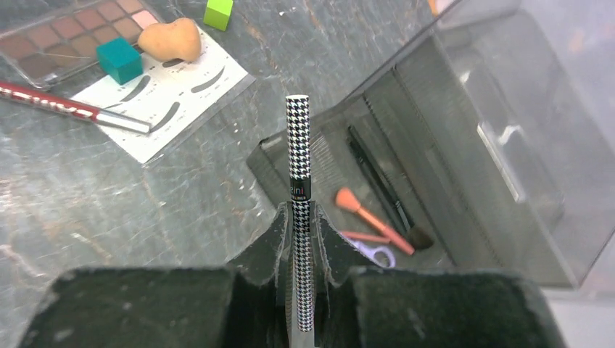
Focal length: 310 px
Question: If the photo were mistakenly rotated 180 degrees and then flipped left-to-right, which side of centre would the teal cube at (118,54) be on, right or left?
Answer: left

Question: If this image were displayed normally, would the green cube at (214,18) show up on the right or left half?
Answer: left

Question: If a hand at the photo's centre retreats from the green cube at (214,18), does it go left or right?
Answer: right

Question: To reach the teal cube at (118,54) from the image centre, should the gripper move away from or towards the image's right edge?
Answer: away from

